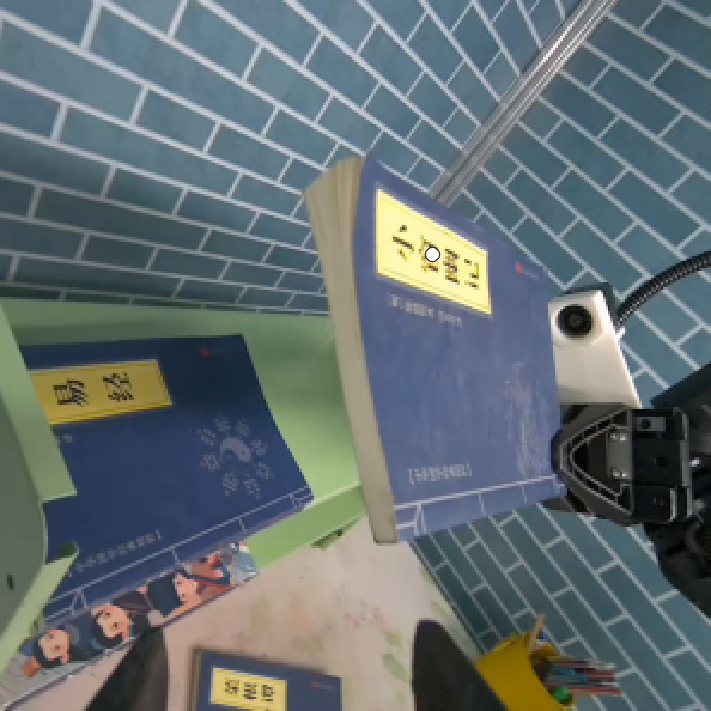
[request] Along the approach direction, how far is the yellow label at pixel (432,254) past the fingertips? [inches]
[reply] ~5.3 in
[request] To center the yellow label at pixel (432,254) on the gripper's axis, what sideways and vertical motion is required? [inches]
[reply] right 2.4 in / up 1.6 in
